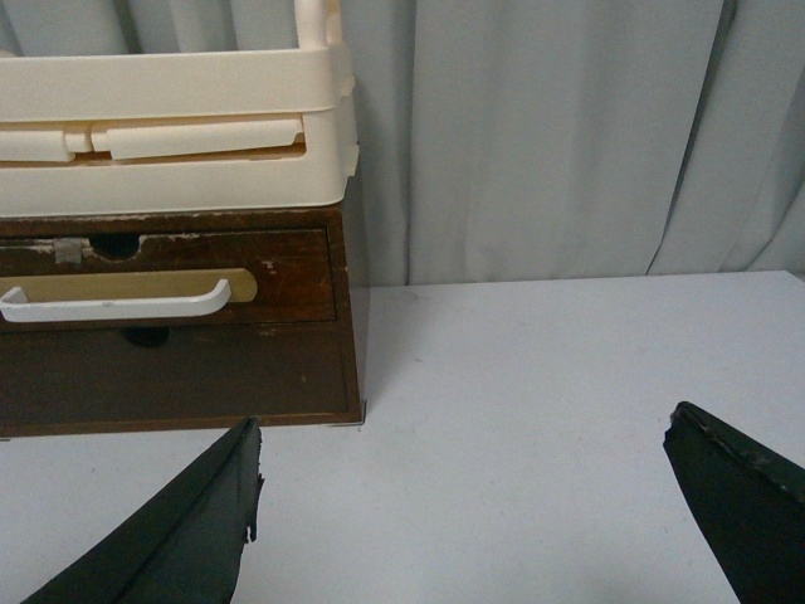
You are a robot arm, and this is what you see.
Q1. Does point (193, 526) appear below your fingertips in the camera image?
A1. yes

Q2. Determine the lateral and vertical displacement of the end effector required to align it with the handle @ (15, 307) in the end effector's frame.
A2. 298mm left and 116mm down

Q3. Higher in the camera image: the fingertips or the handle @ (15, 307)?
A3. the handle @ (15, 307)

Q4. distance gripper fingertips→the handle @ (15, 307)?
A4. 403mm

